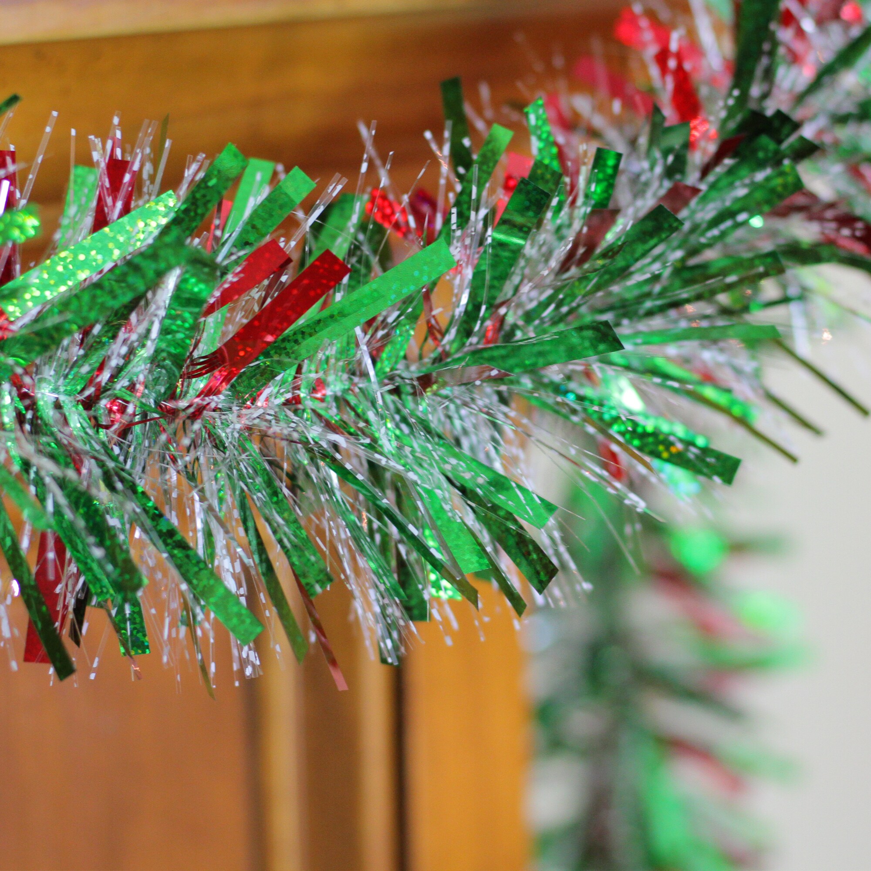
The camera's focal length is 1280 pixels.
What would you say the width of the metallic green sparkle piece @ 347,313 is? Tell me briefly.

Around 0.006 m, I'd say.

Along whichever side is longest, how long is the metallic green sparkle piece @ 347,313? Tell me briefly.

I'd say 0.045 m.

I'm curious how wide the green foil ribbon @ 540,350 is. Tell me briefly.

Roughly 0.005 m.

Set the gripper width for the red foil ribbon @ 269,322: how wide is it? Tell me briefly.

My estimate is 0.006 m.

